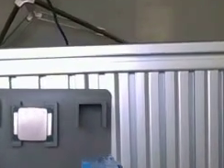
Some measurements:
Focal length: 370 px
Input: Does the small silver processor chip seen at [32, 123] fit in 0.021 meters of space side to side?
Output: No
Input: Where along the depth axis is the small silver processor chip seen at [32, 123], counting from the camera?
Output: Around 472 millimeters
